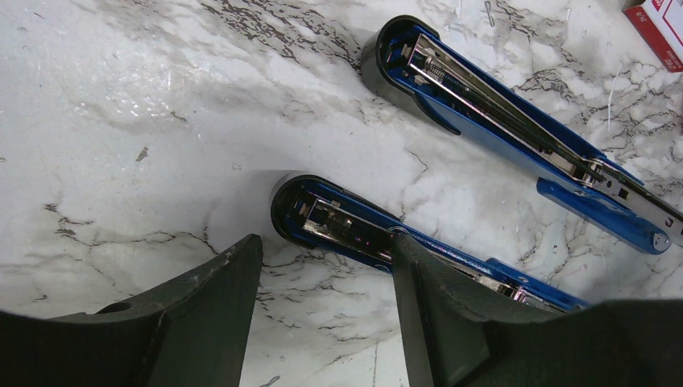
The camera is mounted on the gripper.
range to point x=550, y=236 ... 22.4 centimetres
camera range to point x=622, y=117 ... 22.6 centimetres
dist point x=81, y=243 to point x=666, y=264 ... 39.5 centimetres
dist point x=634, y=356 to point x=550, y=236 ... 22.0 centimetres
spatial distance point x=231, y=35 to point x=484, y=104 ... 11.0 centimetres
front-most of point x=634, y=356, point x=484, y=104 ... point x=634, y=356
